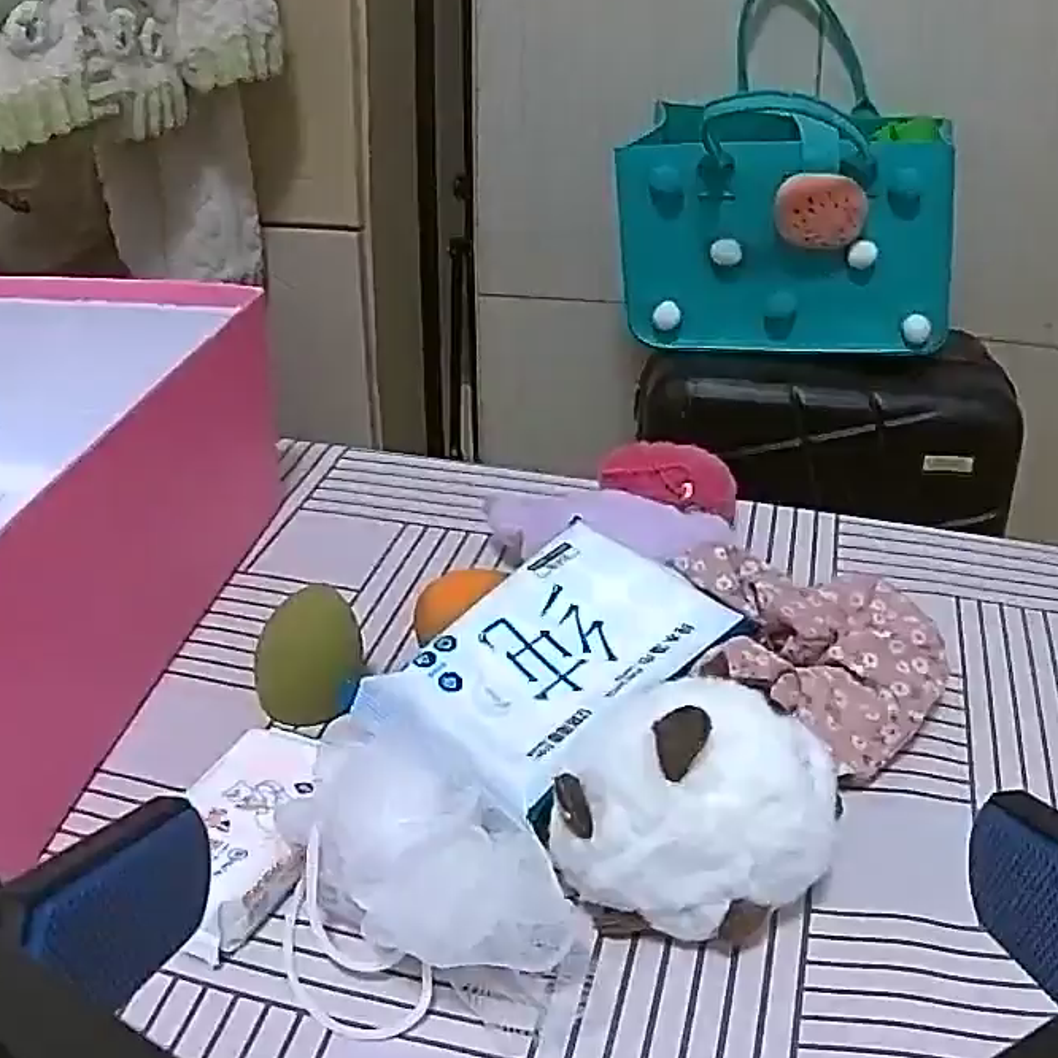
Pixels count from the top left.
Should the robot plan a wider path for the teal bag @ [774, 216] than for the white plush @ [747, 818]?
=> yes
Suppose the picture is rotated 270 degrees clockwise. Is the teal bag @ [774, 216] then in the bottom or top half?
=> top
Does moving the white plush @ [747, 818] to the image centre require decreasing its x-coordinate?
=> yes
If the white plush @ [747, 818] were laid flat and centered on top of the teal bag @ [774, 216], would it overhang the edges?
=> no
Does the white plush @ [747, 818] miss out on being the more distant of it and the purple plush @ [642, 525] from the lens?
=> yes
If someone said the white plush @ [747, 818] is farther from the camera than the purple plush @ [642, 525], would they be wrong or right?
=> wrong
